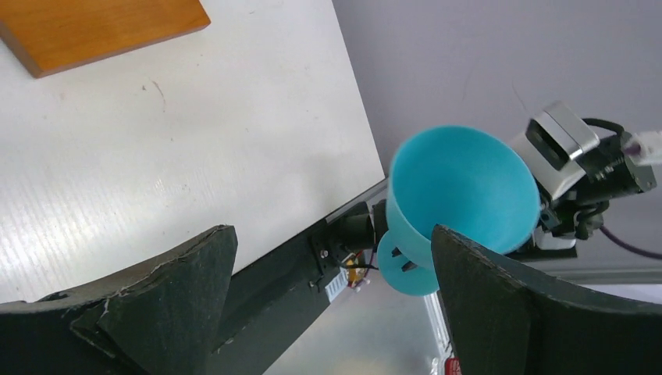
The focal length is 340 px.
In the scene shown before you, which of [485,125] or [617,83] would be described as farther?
[485,125]

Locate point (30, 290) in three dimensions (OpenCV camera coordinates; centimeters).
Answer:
(-23.9, 7.7, 26.2)

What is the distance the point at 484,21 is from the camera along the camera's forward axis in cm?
67.2

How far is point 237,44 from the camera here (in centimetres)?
49.2

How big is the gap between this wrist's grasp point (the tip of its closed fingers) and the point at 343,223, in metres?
0.46

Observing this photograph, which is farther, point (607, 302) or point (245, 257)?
point (245, 257)

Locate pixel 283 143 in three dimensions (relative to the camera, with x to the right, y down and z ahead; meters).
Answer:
(-0.082, -0.076, 0.537)

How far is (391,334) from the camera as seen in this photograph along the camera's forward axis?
0.71m

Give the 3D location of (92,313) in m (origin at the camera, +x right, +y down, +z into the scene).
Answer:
(-0.045, 0.023, 0.062)

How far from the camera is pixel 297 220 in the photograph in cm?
53.0

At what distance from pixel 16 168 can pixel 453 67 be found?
73.0cm

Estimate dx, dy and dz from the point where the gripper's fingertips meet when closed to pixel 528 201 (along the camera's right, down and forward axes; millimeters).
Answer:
(117, -12, 53)

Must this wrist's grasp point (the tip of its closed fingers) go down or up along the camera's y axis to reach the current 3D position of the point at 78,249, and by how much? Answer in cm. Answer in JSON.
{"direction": "down", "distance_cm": 3.2}

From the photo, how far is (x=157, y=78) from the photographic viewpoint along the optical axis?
1.248 ft

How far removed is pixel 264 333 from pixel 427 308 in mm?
570

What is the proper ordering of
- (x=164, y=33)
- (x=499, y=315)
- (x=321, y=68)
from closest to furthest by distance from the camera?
(x=499, y=315) < (x=164, y=33) < (x=321, y=68)

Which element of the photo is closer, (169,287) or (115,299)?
(115,299)

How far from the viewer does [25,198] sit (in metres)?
0.27

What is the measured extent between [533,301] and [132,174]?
368mm

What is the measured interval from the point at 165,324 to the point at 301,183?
0.47 metres

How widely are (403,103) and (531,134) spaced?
0.55 meters

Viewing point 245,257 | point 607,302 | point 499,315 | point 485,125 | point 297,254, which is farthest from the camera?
point 485,125

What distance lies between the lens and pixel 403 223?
20.0 centimetres

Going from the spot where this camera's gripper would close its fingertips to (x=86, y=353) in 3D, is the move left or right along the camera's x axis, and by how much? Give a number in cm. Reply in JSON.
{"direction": "left", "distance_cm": 4.4}

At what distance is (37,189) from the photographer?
276mm

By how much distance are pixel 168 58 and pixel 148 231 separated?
0.20m

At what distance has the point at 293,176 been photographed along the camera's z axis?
541 mm
